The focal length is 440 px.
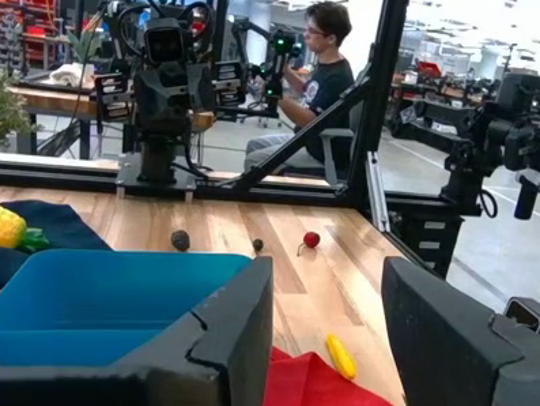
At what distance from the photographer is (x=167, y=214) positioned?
2.241ft

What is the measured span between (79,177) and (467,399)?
0.76 metres

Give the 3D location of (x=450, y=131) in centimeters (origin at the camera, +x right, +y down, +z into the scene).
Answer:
(35.0, -13.8, 83.3)

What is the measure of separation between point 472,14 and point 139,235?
16.060 feet

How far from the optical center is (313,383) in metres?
0.35

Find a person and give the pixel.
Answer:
(313,68)

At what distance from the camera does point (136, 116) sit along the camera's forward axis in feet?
2.29

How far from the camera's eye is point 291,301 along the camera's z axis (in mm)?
487

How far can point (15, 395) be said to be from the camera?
0.117 ft

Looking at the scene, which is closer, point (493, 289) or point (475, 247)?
point (493, 289)

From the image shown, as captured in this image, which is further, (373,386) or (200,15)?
(200,15)

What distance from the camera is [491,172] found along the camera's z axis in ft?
2.83

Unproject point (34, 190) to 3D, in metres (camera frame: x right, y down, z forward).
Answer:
(-0.368, -0.020, 0.710)

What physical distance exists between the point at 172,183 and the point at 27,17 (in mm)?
4468

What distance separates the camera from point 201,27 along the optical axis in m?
0.63

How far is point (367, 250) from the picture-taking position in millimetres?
658

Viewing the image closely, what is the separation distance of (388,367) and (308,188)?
489 mm

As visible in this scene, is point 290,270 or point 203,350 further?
point 290,270
